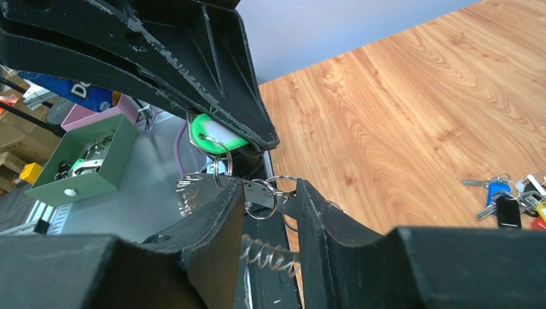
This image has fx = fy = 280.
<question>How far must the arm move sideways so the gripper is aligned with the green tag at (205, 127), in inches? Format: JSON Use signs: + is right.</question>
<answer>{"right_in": -1.0}</answer>
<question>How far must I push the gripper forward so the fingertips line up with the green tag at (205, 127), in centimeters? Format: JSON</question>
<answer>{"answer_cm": 1.3}</answer>
